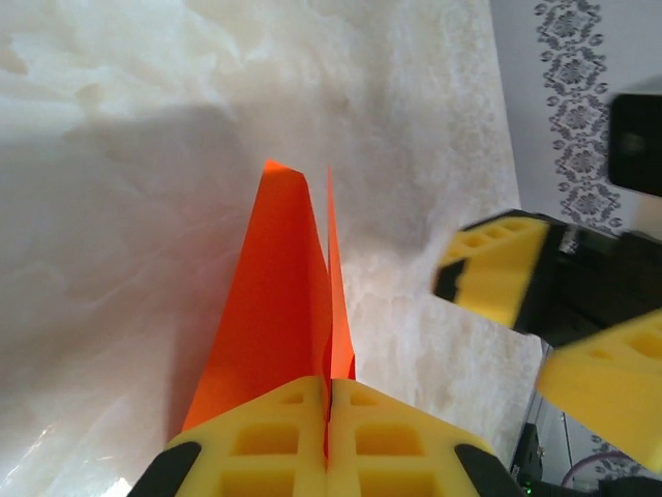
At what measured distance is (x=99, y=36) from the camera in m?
0.119

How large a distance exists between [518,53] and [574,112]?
4.39 inches

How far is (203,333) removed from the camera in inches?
5.48

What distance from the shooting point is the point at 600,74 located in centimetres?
51.6

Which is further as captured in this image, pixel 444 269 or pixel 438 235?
pixel 438 235

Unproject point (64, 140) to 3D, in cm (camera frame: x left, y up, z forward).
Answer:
(7.0, 3.0, 10.9)

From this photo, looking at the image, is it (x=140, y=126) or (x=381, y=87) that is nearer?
(x=140, y=126)

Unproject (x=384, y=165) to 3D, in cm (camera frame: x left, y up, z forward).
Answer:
(-3.7, 5.3, 25.0)

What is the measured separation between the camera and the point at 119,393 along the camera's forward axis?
11.6 centimetres

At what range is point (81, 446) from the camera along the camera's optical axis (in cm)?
10.7

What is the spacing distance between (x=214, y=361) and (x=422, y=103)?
249 mm

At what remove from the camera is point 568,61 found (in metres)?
0.531

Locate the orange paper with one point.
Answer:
(273, 301)

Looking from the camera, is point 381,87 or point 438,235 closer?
point 381,87

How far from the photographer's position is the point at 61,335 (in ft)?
0.345

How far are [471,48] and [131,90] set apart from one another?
39.1cm

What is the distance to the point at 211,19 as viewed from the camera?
0.498 feet

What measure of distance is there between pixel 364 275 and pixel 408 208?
7.2 cm
